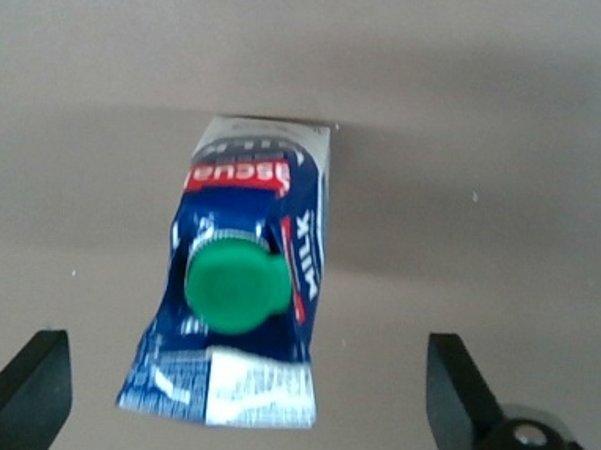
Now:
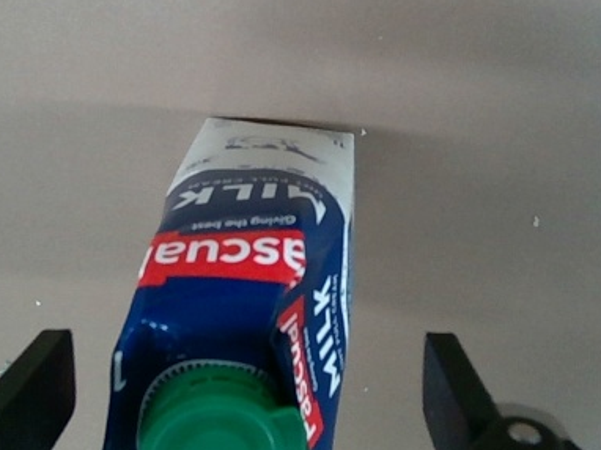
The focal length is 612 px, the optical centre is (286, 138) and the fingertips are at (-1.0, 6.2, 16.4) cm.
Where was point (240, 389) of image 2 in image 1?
[249, 246]
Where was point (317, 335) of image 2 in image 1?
[299, 251]
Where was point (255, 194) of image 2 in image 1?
[256, 145]
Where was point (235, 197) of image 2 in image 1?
[243, 148]
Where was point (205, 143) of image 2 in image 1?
[215, 129]
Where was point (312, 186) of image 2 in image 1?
[296, 145]
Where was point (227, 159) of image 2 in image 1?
[234, 132]
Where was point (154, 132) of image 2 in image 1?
[172, 129]
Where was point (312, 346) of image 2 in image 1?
[296, 257]
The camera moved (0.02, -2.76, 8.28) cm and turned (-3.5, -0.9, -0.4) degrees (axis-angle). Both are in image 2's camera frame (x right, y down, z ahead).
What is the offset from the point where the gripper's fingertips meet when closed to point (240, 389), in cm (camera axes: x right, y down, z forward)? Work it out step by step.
Match in image 1: (249, 246)
Lens distortion: small
With the camera's turn undone = (249, 246) rotated by (3.5, 0.9, 0.4) degrees = (258, 208)
Shift in y = 208 − 389 = -181 px
Pixels from centre = 208 − 138 = 70 px
Depth = (focal length × move down − pixels from centre × move ahead) ÷ shift = (612 × (-2.76) − 70 × 8.28) ÷ (-181) = (-1689.12 − 579.6) ÷ (-181) = -2268.72 ÷ (-181) = 12.5 cm
Right of the camera = (x − centre x) × depth ÷ focal length = (240 − 286) × 12.5 ÷ 612 = -0.9 cm
Down from the camera = (y − centre y) × depth ÷ focal length = (389 − 138) × 12.5 ÷ 612 = 5.1 cm
From the fingertips = (right, down, depth) − fingertips = (-0.9, 5.1, 12.5) − (-1.0, 6.2, 16.4) = (0.1, -1.1, -3.9) cm
Would the fingertips close on that exact spot? maybe
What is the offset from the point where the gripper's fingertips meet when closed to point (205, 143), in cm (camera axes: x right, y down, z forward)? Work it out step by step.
Match in image 1: (215, 129)
Lens distortion: small
With the camera's turn undone = (215, 129) rotated by (3.5, 0.9, 0.4) degrees = (225, 91)
Shift in y = 91 − 143 = -52 px
Pixels from centre = 91 − 138 = -47 px
Depth = (focal length × move down − pixels from centre × move ahead) ÷ shift = (612 × (-2.76) − (-47) × 8.28) ÷ (-52) = (-1689.12 − (-389.16)) ÷ (-52) = -1299.96 ÷ (-52) = 25.0 cm
Right of the camera = (x − centre x) × depth ÷ focal length = (205 − 286) × 25.0 ÷ 612 = -3.3 cm
Down from the camera = (y − centre y) × depth ÷ focal length = (143 − 138) × 25.0 ÷ 612 = 0.2 cm
From the fingertips = (right, down, depth) − fingertips = (-3.3, 0.2, 25.0) − (-1.0, 6.2, 16.4) = (-2.3, -6.0, 8.6) cm
Would the fingertips close on that exact spot? no
